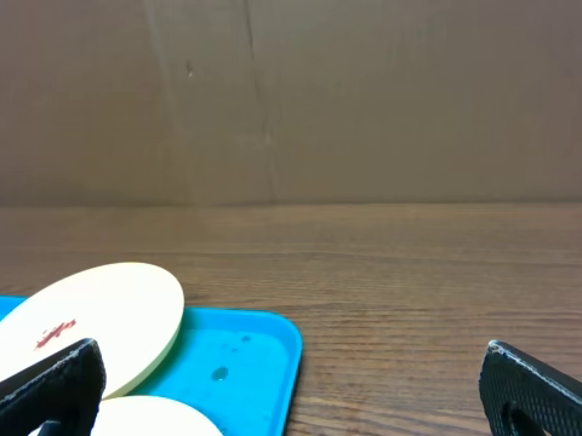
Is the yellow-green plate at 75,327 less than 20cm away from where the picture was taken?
no
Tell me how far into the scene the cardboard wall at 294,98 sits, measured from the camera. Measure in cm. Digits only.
56.0
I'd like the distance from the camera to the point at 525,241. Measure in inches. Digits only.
18.4
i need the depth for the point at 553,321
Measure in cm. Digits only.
34.5
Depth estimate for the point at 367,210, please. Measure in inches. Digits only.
23.4
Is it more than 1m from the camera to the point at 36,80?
no
